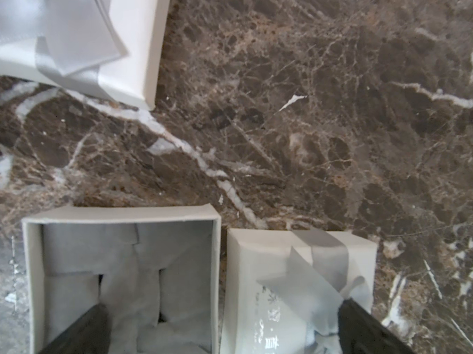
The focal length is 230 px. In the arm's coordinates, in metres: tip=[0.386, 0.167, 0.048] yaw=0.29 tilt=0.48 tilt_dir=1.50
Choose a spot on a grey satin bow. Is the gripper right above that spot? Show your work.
Grey satin bow: pixel (11, 7)
Where the gripper would land: (218, 300)
Error right in the image ≈ -0.071 m
Error up in the image ≈ 0.102 m
Image right, in the arm's axes = (cos(yaw), sin(yaw)) = (cos(0.29), sin(0.29)) = (0.958, 0.286)
Image up, in the arm's axes = (-sin(yaw), cos(yaw)) = (-0.286, 0.958)
Move = error right * image right + error up * image up = -0.071 * (0.958, 0.286) + 0.102 * (-0.286, 0.958) = (-0.097, 0.077) m
Target = tip + move = (0.386, 0.167) + (-0.097, 0.077) = (0.289, 0.244) m
Length of the move = sqrt((-0.097)^2 + 0.077^2) = 0.124 m
Lined up (within 0.02 m)? 0.124 >= 0.02, so no
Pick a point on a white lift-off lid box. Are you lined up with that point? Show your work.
White lift-off lid box: pixel (37, 278)
Where the gripper would land: (218, 300)
Error right in the image ≈ -0.069 m
Error up in the image ≈ 0.017 m
Image right, in the arm's axes = (cos(yaw), sin(yaw)) = (cos(0.29), sin(0.29)) = (0.958, 0.286)
Image up, in the arm's axes = (-sin(yaw), cos(yaw)) = (-0.286, 0.958)
Move = error right * image right + error up * image up = -0.069 * (0.958, 0.286) + 0.017 * (-0.286, 0.958) = (-0.071, -0.003) m
Target = tip + move = (0.386, 0.167) + (-0.071, -0.003) = (0.315, 0.164) m
Length of the move = sqrt((-0.071)^2 + (-0.003)^2) = 0.071 m
Lined up (within 0.02 m)? 0.071 >= 0.02, so no
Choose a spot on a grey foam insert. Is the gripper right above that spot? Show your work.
Grey foam insert: pixel (81, 247)
Where the gripper would land: (218, 300)
Error right in the image ≈ -0.055 m
Error up in the image ≈ 0.027 m
Image right, in the arm's axes = (cos(yaw), sin(yaw)) = (cos(0.29), sin(0.29)) = (0.958, 0.286)
Image up, in the arm's axes = (-sin(yaw), cos(yaw)) = (-0.286, 0.958)
Move = error right * image right + error up * image up = -0.055 * (0.958, 0.286) + 0.027 * (-0.286, 0.958) = (-0.060, 0.010) m
Target = tip + move = (0.386, 0.167) + (-0.060, 0.010) = (0.326, 0.177) m
Length of the move = sqrt((-0.060)^2 + 0.010^2) = 0.061 m
Lined up (within 0.02 m)? 0.061 >= 0.02, so no
